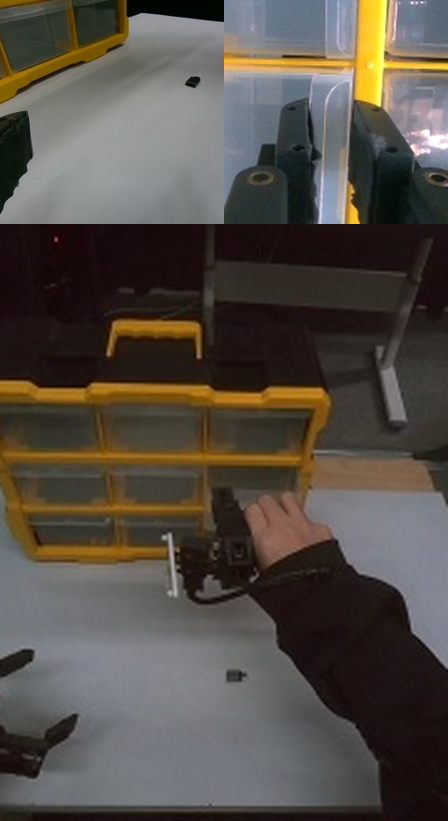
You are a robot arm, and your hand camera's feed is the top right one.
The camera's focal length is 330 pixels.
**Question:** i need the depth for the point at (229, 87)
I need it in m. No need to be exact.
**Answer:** 0.15 metres

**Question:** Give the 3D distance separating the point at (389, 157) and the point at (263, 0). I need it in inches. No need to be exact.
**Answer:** 4 inches

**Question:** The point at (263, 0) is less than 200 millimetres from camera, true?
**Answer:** Yes

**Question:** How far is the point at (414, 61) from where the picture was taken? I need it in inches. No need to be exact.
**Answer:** 6 inches

